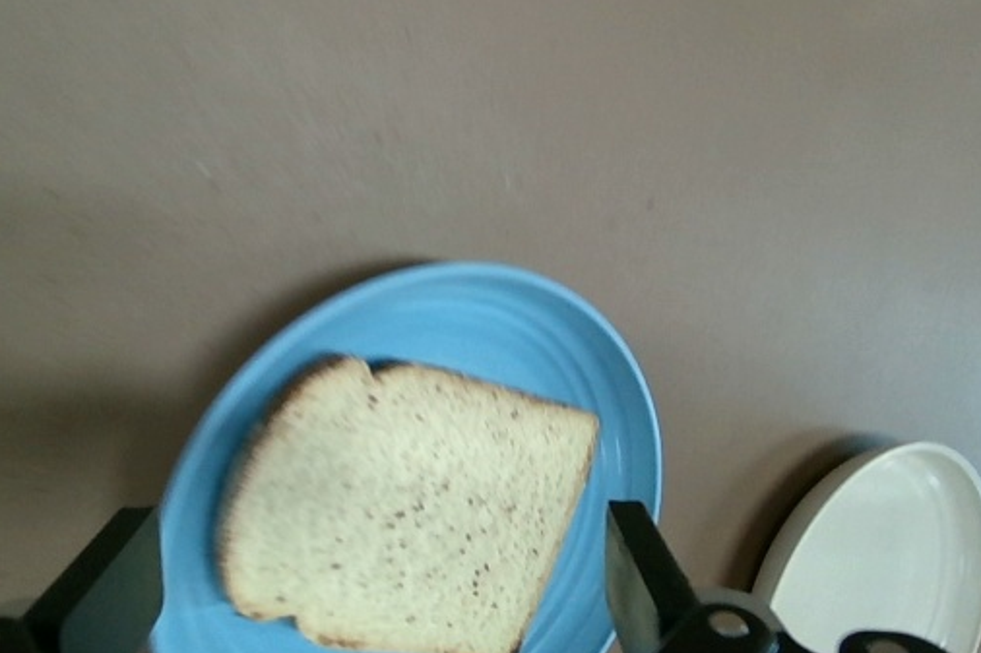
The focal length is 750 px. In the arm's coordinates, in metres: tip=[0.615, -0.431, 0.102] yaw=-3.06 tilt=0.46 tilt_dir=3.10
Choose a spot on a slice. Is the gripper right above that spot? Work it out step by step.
Slice: at (411, 508)
Spot straight below the gripper: (272, 386)
Error right in the image ~ 0.046 m
Error up in the image ~ -0.052 m
Image right, in the arm's axes = (cos(yaw), sin(yaw)) = (cos(-3.06), sin(-3.06)) = (-0.997, -0.082)
Image up, in the arm's axes = (-sin(yaw), cos(yaw)) = (0.082, -0.997)
Move = error right * image right + error up * image up = 0.046 * (-0.997, -0.082) + (-0.052) * (0.082, -0.997) = (-0.050, 0.048) m
New position = tip + move = (0.615, -0.431) + (-0.050, 0.048) = (0.565, -0.383) m
Distance to move = sqrt((-0.050)**2 + 0.048**2) = 0.069 m
Lined up (within 0.02 m)? 0.069 >= 0.02, so no
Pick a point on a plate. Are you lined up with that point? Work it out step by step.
Plate: at (584, 347)
Spot straight below the gripper: (272, 386)
Error right in the image ~ 0.123 m
Error up in the image ~ -0.003 m
Image right, in the arm's axes = (cos(yaw), sin(yaw)) = (cos(-3.06), sin(-3.06)) = (-0.997, -0.082)
Image up, in the arm's axes = (-sin(yaw), cos(yaw)) = (0.082, -0.997)
Move = error right * image right + error up * image up = 0.123 * (-0.997, -0.082) + (-0.003) * (0.082, -0.997) = (-0.123, -0.007) m
New position = tip + move = (0.615, -0.431) + (-0.123, -0.007) = (0.492, -0.438) m
Distance to move = sqrt((-0.123)**2 + (-0.007)**2) = 0.123 m
Lined up (within 0.02 m)? 0.123 >= 0.02, so no
